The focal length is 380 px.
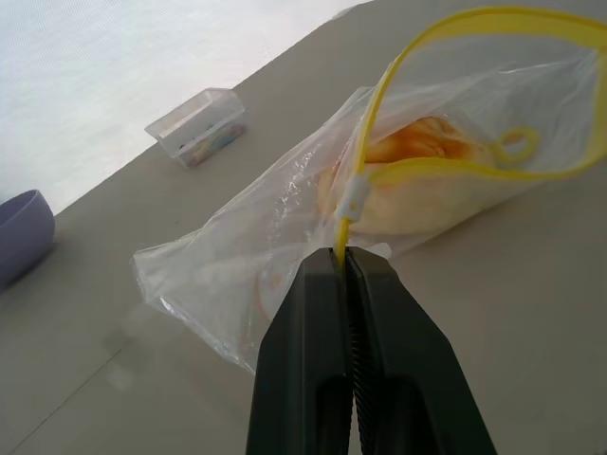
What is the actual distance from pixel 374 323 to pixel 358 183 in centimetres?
4.1

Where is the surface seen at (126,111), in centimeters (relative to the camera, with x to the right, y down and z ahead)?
(-36.3, -24.4, 76.2)

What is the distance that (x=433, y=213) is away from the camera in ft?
0.608

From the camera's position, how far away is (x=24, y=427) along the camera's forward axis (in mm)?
241

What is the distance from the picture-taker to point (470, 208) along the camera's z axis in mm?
189

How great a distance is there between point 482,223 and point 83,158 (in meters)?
0.776

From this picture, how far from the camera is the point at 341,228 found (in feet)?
0.311

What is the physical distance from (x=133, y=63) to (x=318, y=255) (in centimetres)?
81.3

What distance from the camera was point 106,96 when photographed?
2.415 ft

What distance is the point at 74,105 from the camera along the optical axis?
2.320 feet

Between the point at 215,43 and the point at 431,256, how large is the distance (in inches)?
31.87

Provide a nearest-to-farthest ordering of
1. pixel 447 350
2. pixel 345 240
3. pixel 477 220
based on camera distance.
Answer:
pixel 447 350, pixel 345 240, pixel 477 220

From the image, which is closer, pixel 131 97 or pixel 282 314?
pixel 282 314

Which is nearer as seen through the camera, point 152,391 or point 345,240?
point 345,240

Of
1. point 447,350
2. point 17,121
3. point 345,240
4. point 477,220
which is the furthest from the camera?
point 17,121

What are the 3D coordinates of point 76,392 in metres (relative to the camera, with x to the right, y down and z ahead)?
(-0.150, 0.109, 0.245)

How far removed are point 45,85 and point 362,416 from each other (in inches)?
31.94

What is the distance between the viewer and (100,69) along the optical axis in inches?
27.72

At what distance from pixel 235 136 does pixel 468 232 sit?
352 mm

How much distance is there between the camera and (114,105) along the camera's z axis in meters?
0.747

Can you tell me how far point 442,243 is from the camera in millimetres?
192

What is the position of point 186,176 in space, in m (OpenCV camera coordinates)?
(-0.141, -0.064, 0.452)

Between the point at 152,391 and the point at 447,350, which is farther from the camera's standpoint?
the point at 152,391
